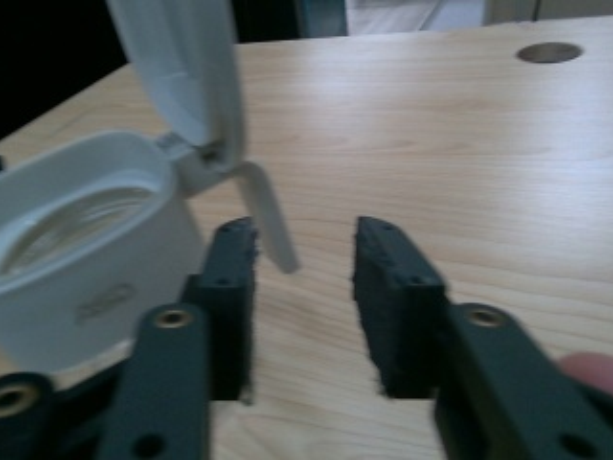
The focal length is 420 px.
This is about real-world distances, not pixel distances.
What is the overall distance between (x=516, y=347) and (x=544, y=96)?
1.050 feet

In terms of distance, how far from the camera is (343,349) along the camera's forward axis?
18.5 cm

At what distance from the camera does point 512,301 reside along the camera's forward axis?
0.630ft

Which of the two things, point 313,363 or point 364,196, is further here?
point 364,196

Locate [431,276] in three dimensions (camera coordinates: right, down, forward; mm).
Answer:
(22, 8, 77)

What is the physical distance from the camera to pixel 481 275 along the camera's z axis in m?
0.206

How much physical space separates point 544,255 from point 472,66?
9.62 inches

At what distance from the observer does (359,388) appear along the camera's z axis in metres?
0.170

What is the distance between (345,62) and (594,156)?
0.270 m

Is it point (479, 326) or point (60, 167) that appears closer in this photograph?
point (479, 326)

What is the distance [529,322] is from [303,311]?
0.097 meters

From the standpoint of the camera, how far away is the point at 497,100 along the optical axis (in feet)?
1.091

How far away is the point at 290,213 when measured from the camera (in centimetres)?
26.6

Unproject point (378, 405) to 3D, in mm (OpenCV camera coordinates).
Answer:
(27, 68, 164)

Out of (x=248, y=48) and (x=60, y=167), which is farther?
(x=248, y=48)

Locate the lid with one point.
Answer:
(179, 58)

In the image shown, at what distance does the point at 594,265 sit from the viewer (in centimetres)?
20.1

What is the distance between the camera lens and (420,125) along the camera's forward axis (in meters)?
0.324
